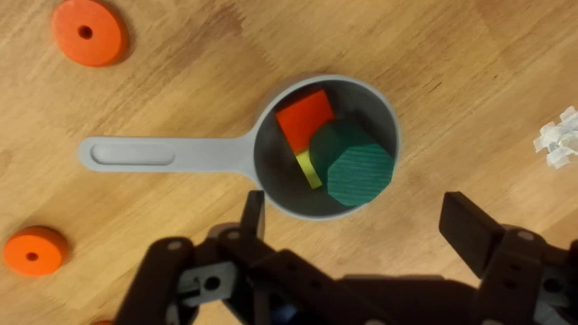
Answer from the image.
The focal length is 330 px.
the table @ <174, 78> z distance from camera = 210 millimetres
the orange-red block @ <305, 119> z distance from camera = 196 millimetres
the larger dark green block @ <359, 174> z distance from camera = 172 millimetres
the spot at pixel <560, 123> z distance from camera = 270 millimetres
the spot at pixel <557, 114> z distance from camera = 267 millimetres
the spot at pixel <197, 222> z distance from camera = 250 millimetres
